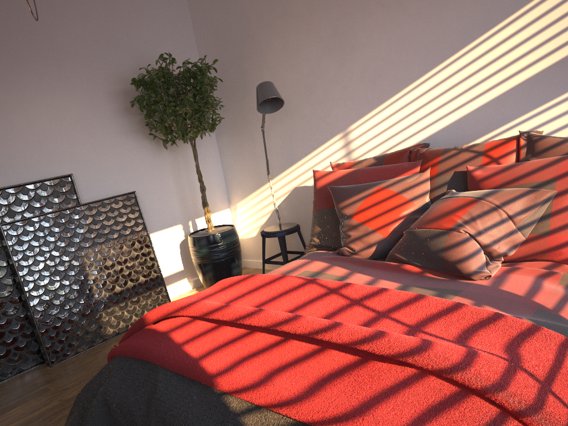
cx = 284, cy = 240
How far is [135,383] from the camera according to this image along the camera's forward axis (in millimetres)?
2012

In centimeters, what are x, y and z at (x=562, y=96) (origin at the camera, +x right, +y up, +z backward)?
(153, 79, -271)

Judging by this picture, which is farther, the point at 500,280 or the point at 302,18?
the point at 302,18

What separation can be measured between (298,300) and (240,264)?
7.42ft

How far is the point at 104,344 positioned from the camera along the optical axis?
11.8 feet

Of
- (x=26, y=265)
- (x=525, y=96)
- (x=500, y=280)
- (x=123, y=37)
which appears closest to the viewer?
(x=500, y=280)

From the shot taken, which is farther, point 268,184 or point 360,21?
point 268,184

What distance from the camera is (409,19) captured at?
314 cm

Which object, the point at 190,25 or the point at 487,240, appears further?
the point at 190,25

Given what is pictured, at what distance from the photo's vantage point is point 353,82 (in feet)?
11.7

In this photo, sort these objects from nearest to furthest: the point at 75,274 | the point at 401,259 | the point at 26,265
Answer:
the point at 401,259
the point at 26,265
the point at 75,274

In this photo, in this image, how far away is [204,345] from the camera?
195 cm

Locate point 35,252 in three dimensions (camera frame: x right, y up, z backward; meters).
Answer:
(-1.70, -0.08, -3.37)

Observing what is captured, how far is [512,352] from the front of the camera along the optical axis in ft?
4.69

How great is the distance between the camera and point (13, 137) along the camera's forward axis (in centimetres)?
342

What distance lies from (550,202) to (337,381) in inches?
55.5

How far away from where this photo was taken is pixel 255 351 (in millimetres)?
1799

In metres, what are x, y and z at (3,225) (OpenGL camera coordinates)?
(-1.85, 0.10, -3.24)

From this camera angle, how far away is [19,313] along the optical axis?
3.35m

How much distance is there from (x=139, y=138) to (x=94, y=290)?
1339 mm

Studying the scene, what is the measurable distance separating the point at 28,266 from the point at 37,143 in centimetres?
90

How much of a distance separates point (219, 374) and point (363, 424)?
0.61 m

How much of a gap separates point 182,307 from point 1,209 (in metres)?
1.93
